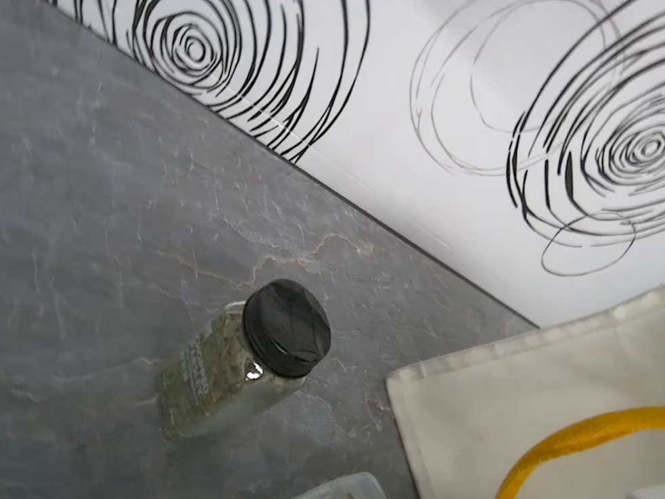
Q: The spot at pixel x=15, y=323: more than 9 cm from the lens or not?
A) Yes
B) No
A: A) Yes
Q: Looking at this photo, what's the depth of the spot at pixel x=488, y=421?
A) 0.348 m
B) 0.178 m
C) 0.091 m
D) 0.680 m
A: A) 0.348 m
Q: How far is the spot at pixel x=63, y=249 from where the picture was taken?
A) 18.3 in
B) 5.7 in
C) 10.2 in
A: C) 10.2 in
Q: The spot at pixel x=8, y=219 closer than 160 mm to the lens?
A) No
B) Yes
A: A) No
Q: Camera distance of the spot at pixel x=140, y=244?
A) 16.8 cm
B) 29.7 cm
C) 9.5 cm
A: B) 29.7 cm
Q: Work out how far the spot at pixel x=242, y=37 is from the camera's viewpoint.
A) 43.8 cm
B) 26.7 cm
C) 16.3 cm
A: A) 43.8 cm
